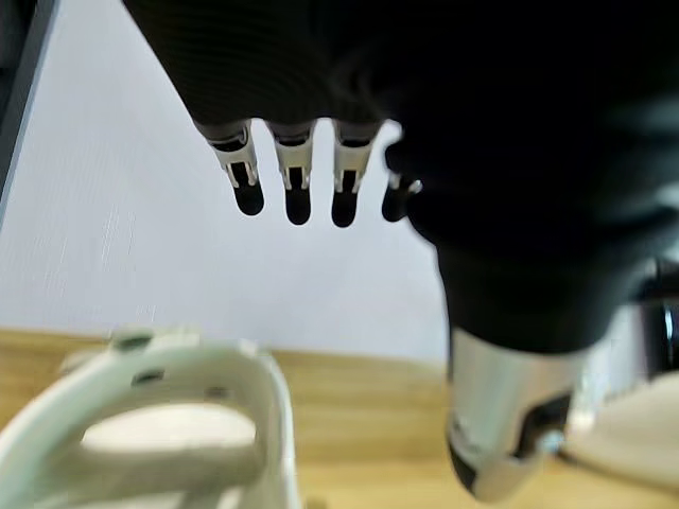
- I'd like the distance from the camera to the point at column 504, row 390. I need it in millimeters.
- Depth: 67 mm.
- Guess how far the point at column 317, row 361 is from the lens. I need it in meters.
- The point at column 317, row 361 sits about 0.209 m away.
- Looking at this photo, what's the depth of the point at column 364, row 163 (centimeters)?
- About 12.8 cm from the camera.
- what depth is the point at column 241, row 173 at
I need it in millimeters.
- Looks like 144 mm.
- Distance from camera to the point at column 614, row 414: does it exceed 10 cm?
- Yep
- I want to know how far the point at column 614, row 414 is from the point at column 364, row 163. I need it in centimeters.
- Roughly 29.3 cm in a straight line.
